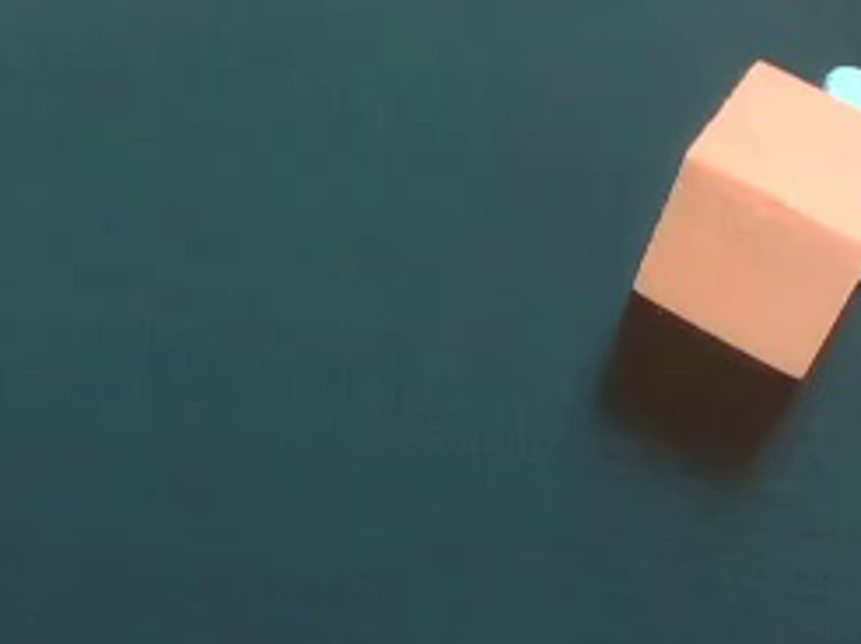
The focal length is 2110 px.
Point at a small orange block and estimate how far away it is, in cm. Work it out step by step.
Location: (792, 183)
Endpoints: (712, 335), (834, 99)
Apparent size = sqrt((834 - 712)^2 + (335 - 99)^2) = 266 px
Physical size ≈ 5.2 cm
Distance from the camera = focal length * physical size / apparent size = 2110 * 5.2 / 266 = 41.2 cm
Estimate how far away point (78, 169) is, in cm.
41.8
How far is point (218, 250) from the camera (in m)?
0.41
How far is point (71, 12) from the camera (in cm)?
45.7
